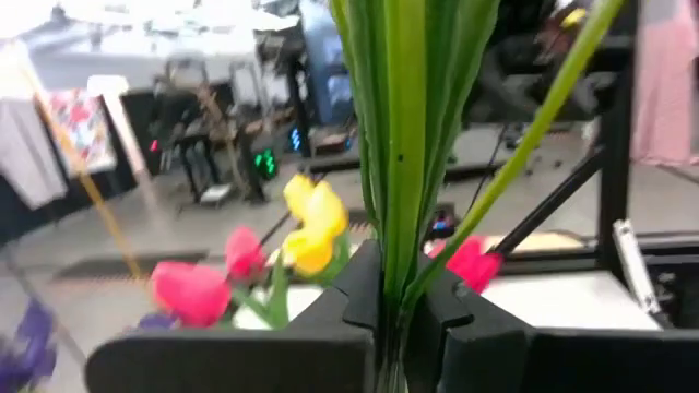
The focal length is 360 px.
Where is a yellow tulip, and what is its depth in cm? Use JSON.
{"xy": [307, 247], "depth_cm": 28.4}
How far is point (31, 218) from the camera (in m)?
4.485
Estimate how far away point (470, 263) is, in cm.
19.5
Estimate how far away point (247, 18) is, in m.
5.127
